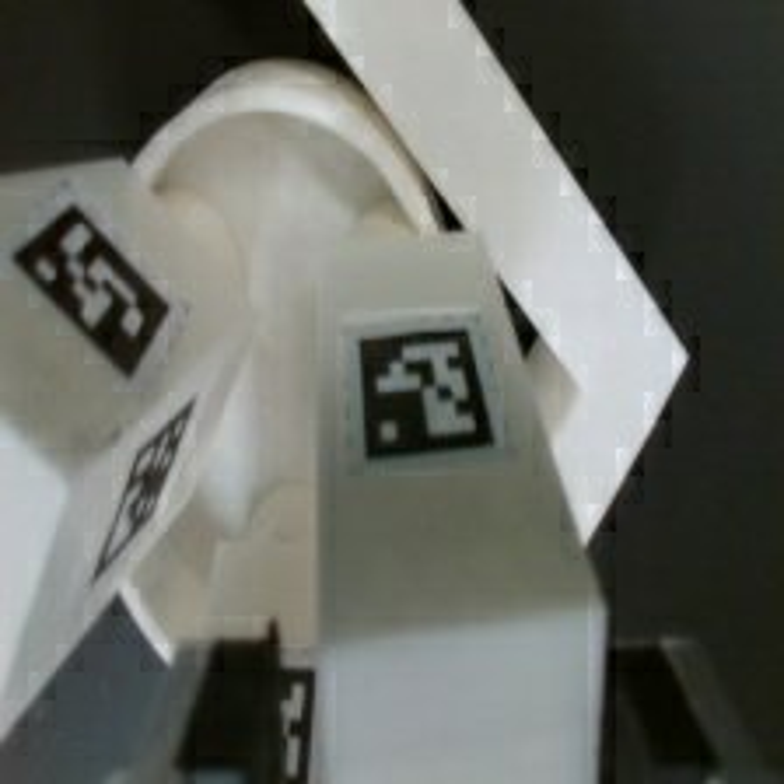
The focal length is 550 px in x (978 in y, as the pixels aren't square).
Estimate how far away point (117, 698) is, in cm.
19.4
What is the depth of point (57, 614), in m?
0.086
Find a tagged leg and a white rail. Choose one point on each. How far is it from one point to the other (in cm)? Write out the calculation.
Tagged leg: at (428, 456), depth ≈ 8.0 cm
White rail: at (526, 211), depth ≈ 13.1 cm
Difference in the image plane ≈ 3.9 cm
Depth difference = 13.1 - 8.0 = 5.1 cm
Total distance = √(difference in the image plane² + depth difference²) = √(3.9² + 5.1²) = 6.4 cm
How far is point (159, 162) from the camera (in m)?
0.123
